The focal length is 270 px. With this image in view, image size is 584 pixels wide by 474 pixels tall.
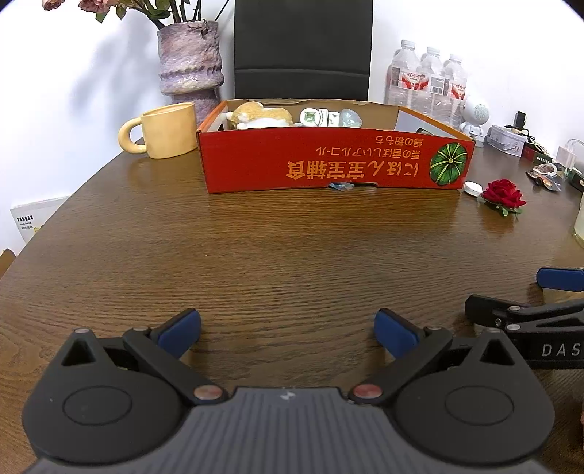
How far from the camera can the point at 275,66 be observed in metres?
0.417

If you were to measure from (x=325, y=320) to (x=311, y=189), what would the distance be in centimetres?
16.8

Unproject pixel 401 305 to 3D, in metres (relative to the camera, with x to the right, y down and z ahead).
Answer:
(0.072, 0.039, 0.165)

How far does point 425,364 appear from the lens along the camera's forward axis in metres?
0.069

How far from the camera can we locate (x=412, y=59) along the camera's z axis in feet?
1.497

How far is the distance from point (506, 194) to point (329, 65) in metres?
0.366

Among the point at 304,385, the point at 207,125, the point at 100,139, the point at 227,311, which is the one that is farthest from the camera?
the point at 100,139

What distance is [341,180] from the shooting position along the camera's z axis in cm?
28.8

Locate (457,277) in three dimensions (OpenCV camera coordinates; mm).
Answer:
(131, 25, 184)

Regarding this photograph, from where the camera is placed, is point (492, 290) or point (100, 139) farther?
point (100, 139)

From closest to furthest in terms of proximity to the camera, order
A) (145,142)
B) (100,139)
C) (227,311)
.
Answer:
1. (227,311)
2. (145,142)
3. (100,139)

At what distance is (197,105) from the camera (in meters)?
0.457

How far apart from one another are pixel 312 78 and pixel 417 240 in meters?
0.375

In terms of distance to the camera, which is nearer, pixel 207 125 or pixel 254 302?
pixel 254 302

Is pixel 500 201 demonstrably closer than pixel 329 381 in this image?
No

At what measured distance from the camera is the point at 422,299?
168 mm

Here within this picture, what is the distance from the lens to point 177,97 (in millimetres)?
443

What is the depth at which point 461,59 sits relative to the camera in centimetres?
44.5

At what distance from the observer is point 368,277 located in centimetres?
18.6

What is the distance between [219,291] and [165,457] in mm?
142

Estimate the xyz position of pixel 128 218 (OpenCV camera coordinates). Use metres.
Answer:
(-0.169, -0.029, 0.250)

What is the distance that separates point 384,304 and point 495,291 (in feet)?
0.335

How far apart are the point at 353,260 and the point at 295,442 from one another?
16.6 centimetres
